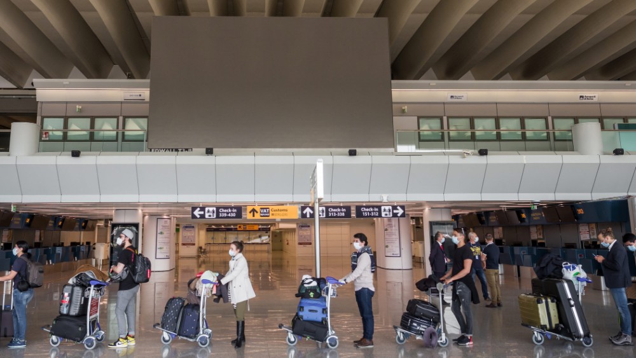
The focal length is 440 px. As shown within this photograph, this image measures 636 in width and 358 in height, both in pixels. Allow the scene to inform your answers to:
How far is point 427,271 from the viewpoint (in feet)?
60.4

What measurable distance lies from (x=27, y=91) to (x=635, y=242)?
2436cm

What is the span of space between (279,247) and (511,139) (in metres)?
35.3

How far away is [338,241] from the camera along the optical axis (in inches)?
1334

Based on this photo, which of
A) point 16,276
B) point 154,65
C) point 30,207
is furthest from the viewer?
point 30,207

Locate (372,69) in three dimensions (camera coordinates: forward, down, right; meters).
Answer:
(15.68, -3.94, 1.96)

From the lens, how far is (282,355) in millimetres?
6320

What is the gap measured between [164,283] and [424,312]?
1189 centimetres

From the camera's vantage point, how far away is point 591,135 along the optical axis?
49.8ft

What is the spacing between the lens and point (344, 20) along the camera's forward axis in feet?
51.5

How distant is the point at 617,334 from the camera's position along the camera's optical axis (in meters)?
7.00

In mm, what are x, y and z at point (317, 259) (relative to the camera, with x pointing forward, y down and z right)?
(6730, 1238, -5)

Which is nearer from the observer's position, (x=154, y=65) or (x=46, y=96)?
(x=154, y=65)

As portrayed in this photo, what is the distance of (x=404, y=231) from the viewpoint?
71.7ft

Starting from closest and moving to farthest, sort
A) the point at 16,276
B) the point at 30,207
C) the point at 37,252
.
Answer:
1. the point at 16,276
2. the point at 30,207
3. the point at 37,252

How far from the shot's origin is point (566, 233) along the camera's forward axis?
60.5 ft

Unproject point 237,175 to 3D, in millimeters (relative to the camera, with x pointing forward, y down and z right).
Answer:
(15383, -135, -2840)

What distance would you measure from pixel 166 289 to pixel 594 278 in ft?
46.6

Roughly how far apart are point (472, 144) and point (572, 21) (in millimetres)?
6224

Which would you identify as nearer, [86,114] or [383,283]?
[383,283]

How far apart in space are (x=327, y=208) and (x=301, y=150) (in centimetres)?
234

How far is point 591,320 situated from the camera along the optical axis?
343 inches

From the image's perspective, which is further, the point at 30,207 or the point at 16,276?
the point at 30,207
